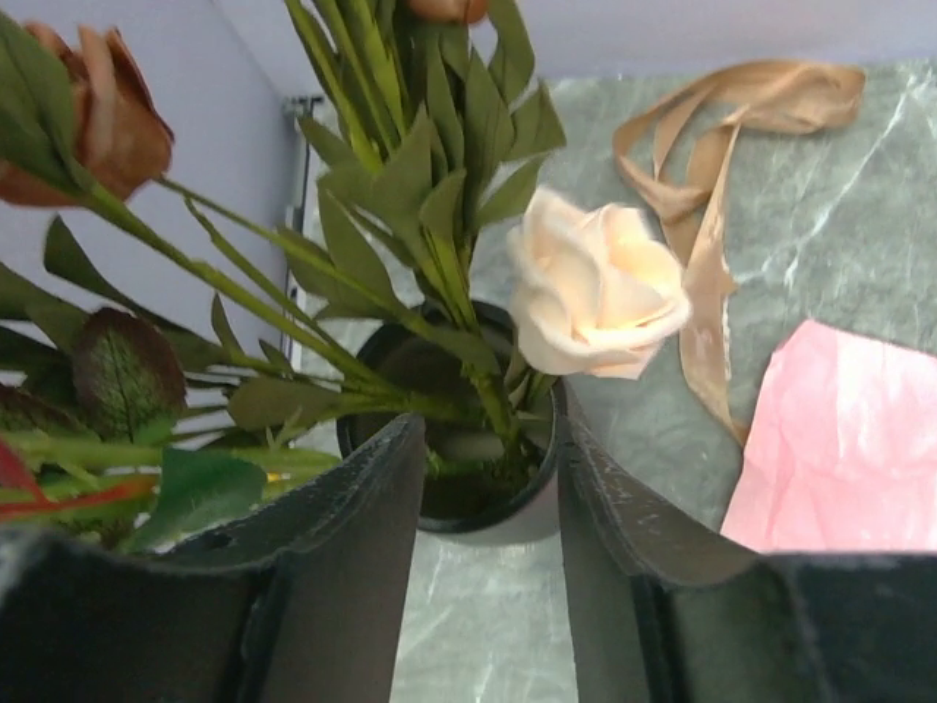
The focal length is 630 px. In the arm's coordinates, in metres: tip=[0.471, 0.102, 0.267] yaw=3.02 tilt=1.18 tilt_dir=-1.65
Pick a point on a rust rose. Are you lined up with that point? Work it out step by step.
Rust rose: pixel (123, 135)
Going straight down, the gripper lands at: (546, 500)
Offset right in the picture ≈ -0.073 m
Offset up in the picture ≈ 0.055 m
Picture right, in the arm's axes = (cos(yaw), sin(yaw)) = (cos(3.02), sin(3.02)) = (-0.993, 0.121)
Picture up, in the arm's axes = (-sin(yaw), cos(yaw)) = (-0.121, -0.993)
Move = offset right × picture right + offset up × picture up = -0.073 × (-0.993, 0.121) + 0.055 × (-0.121, -0.993) = (0.066, -0.063) m
New position = tip + move = (0.471, 0.102) + (0.066, -0.063) = (0.537, 0.039) m
Distance to move = √(0.066² + (-0.063)²) = 0.091 m
Lined up (within 0.02 m)? 0.091 ≥ 0.02, so no
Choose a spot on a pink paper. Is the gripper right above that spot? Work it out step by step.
Pink paper: pixel (921, 454)
Going straight down, the gripper lands at: (546, 500)
Offset right in the picture ≈ 0.220 m
Offset up in the picture ≈ 0.026 m
Picture right, in the arm's axes = (cos(yaw), sin(yaw)) = (cos(3.02), sin(3.02)) = (-0.993, 0.121)
Picture up, in the arm's axes = (-sin(yaw), cos(yaw)) = (-0.121, -0.993)
Move = offset right × picture right + offset up × picture up = 0.220 × (-0.993, 0.121) + 0.026 × (-0.121, -0.993) = (-0.222, 0.001) m
New position = tip + move = (0.471, 0.102) + (-0.222, 0.001) = (0.249, 0.103) m
Distance to move = √((-0.222)² + 0.001²) = 0.222 m
Lined up (within 0.02 m)? 0.222 ≥ 0.02, so no
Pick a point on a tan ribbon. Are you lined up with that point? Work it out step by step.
Tan ribbon: pixel (791, 95)
Going straight down, the gripper lands at: (546, 500)
Offset right in the picture ≈ 0.164 m
Offset up in the picture ≈ 0.259 m
Picture right, in the arm's axes = (cos(yaw), sin(yaw)) = (cos(3.02), sin(3.02)) = (-0.993, 0.121)
Picture up, in the arm's axes = (-sin(yaw), cos(yaw)) = (-0.121, -0.993)
Move = offset right × picture right + offset up × picture up = 0.164 × (-0.993, 0.121) + 0.259 × (-0.121, -0.993) = (-0.194, -0.237) m
New position = tip + move = (0.471, 0.102) + (-0.194, -0.237) = (0.277, -0.135) m
Distance to move = √((-0.194)² + (-0.237)²) = 0.306 m
Lined up (within 0.02 m)? 0.306 ≥ 0.02, so no
